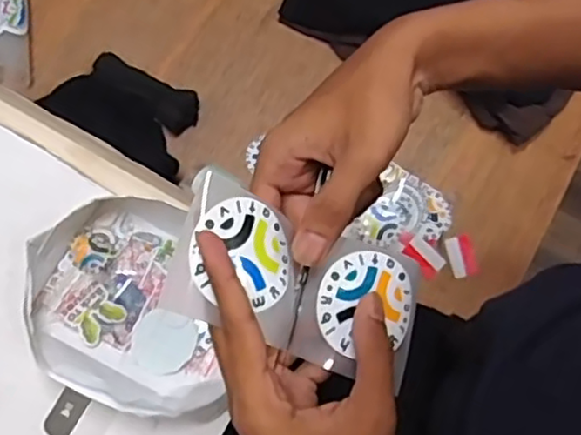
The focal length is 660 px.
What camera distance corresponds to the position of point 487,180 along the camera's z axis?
0.76 metres

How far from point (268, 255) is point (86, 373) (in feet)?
0.80

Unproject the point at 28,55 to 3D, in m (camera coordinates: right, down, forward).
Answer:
(-0.307, -0.190, 0.781)

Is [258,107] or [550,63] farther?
[258,107]

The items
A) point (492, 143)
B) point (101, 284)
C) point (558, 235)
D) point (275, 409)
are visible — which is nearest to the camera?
point (275, 409)

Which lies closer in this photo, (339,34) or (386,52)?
(386,52)

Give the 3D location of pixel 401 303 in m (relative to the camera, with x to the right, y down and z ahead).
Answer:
(0.063, 0.048, 0.367)

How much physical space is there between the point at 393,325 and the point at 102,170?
0.34 m

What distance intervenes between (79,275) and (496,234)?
0.46 metres

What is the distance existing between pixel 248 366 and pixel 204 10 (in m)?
0.59

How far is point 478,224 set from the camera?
75.1 cm

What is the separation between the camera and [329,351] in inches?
14.04

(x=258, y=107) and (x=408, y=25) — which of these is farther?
(x=258, y=107)

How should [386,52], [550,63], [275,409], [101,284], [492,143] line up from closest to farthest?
[275,409] < [386,52] < [550,63] < [101,284] < [492,143]

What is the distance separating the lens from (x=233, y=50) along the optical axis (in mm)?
789

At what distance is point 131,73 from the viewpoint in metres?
0.77

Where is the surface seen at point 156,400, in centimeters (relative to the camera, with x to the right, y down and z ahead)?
(-10.3, 14.0, 50.7)

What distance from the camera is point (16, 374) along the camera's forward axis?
0.56m

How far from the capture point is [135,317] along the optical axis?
556mm

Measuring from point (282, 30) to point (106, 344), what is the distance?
1.430 feet

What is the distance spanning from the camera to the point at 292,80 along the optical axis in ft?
2.59

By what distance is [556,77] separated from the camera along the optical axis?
0.40 meters

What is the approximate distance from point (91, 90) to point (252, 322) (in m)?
0.50
